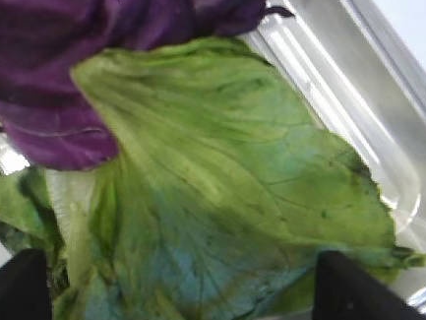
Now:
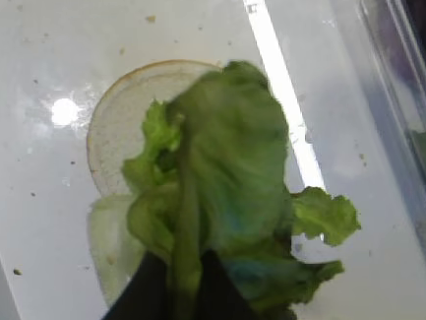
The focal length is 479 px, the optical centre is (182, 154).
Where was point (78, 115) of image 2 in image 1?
out of view
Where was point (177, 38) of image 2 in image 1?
out of view
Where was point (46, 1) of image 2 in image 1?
out of view
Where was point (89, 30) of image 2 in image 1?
out of view
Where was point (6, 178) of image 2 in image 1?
out of view
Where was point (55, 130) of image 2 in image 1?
out of view
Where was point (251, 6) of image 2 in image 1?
out of view
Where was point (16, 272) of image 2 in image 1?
out of view
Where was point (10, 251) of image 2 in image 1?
out of view
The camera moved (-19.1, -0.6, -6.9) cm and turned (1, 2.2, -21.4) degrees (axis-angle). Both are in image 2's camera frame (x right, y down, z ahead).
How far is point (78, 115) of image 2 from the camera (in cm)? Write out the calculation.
Match in image 1: out of view, so can't triangulate
Depth ≈ 24.6 cm
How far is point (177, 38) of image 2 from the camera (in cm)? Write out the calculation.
Match in image 1: out of view, so can't triangulate
Depth ≈ 24.1 cm
